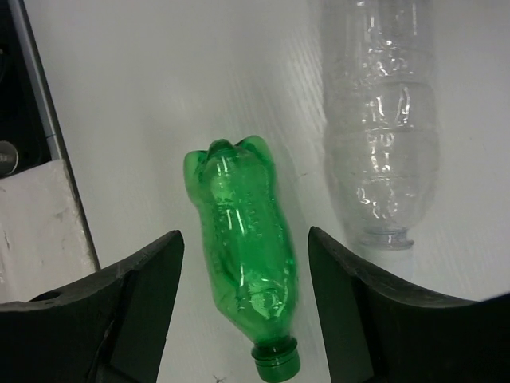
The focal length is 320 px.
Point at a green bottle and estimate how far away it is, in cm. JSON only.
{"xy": [245, 247], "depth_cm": 19.1}
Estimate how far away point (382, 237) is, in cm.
18.7
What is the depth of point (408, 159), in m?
0.19
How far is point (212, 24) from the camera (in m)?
0.25
